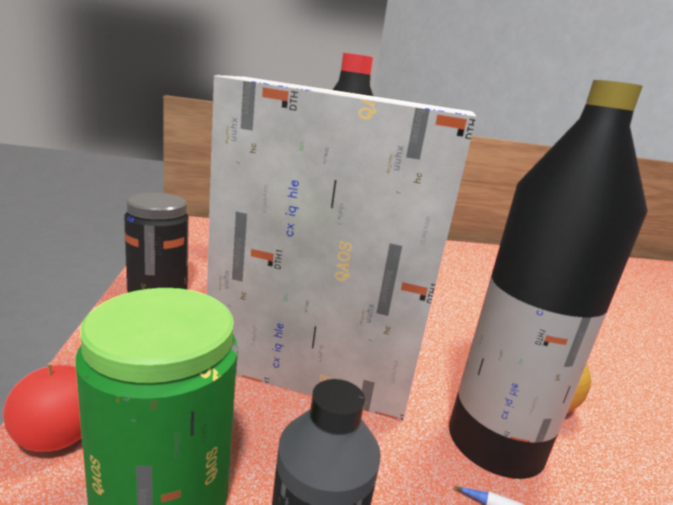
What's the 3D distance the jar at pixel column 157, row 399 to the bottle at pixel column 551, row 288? 10.3 inches
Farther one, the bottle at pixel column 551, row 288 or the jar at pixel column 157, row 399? the bottle
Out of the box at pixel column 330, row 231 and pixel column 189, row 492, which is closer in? pixel column 189, row 492
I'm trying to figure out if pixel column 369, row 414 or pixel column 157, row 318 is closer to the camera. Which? pixel column 157, row 318
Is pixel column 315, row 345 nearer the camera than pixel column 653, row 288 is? yes
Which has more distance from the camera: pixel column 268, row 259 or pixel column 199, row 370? pixel column 268, row 259
